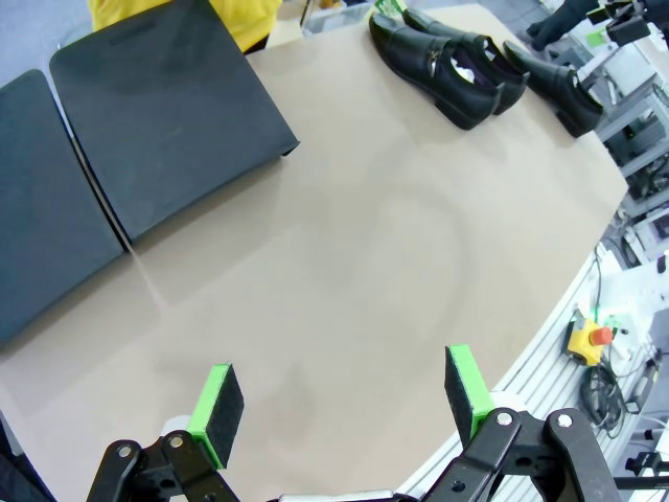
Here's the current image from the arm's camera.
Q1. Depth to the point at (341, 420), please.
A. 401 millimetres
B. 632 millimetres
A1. A

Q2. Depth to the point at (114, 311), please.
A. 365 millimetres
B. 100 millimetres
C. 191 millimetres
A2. A

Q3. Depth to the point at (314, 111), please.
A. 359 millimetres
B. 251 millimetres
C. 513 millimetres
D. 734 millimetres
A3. C

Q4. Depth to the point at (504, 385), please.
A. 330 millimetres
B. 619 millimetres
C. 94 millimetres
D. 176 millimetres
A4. B

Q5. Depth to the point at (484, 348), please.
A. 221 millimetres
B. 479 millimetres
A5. B

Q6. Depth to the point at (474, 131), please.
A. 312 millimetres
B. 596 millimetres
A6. B

